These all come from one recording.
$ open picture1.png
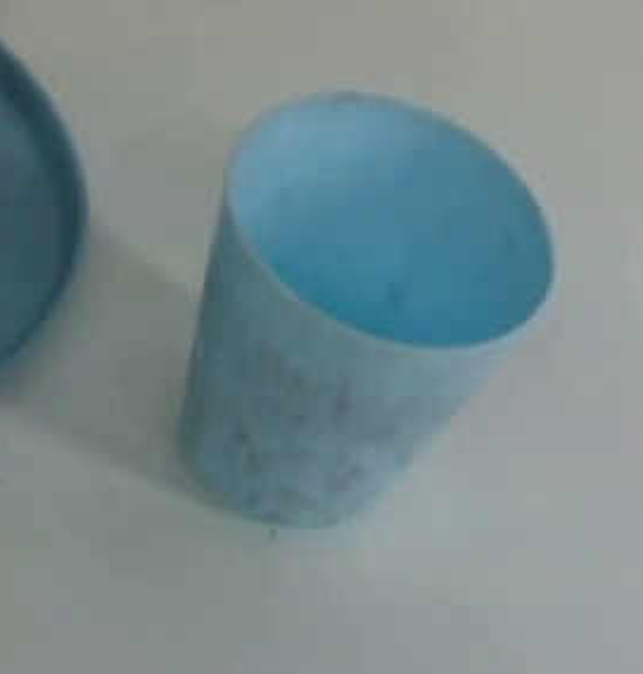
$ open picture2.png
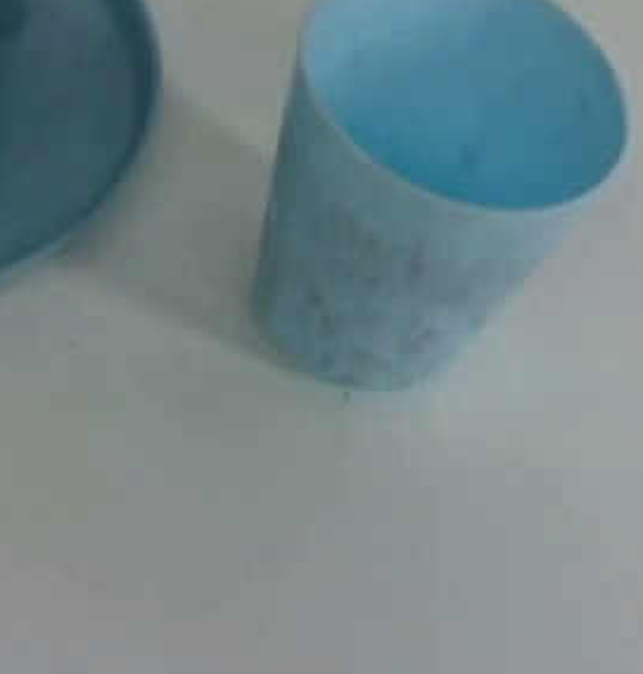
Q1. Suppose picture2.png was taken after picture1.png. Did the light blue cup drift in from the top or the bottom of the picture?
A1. The bottom

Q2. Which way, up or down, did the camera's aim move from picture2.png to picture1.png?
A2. Up

